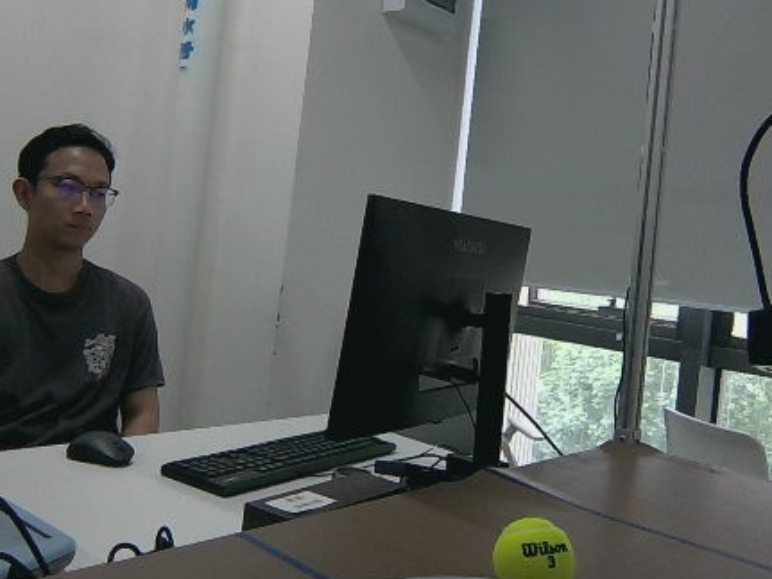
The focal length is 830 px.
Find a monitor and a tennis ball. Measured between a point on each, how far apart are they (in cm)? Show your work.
Monitor: at (437, 275), depth ≈ 119.0 cm
Tennis ball: at (534, 549), depth ≈ 68.5 cm
Offset in the image plane ≈ 20.7 cm
Depth offset = 119.0 − 68.5 = 50.5 cm
Total distance = √(offset in the image plane² + depth offset²) = √(20.7² + 50.5²) = 54.6 cm
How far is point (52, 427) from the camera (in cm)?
162.3
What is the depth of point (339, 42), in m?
2.48
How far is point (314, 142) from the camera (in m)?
2.42
